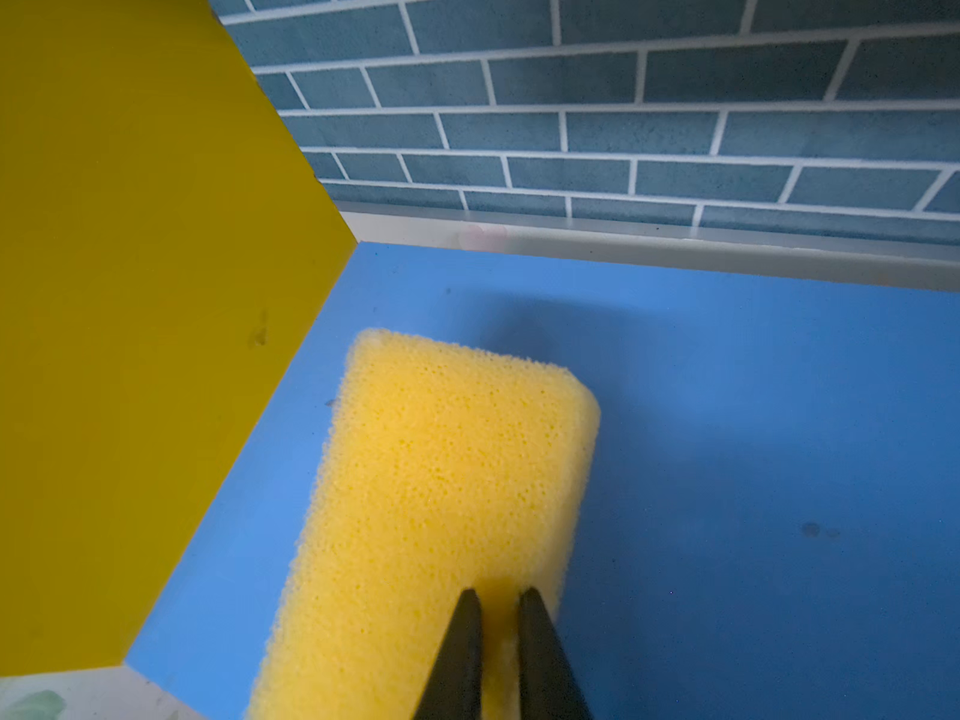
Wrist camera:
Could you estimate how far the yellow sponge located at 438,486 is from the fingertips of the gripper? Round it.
~3cm
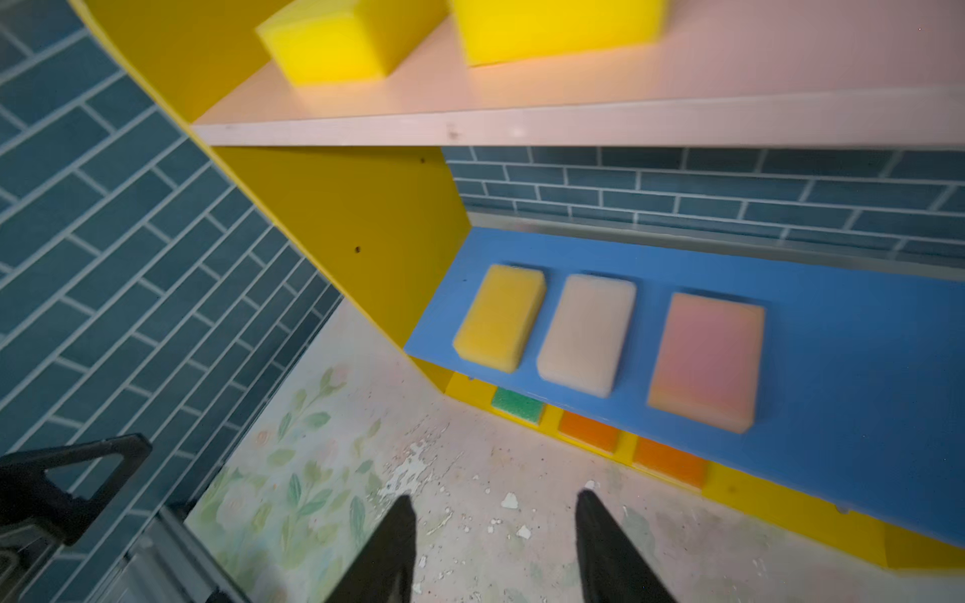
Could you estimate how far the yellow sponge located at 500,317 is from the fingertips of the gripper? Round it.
~28cm
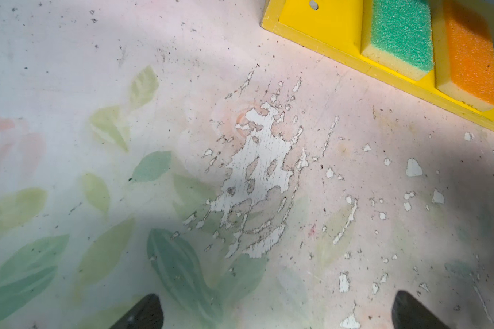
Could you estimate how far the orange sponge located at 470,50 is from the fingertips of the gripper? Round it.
~32cm
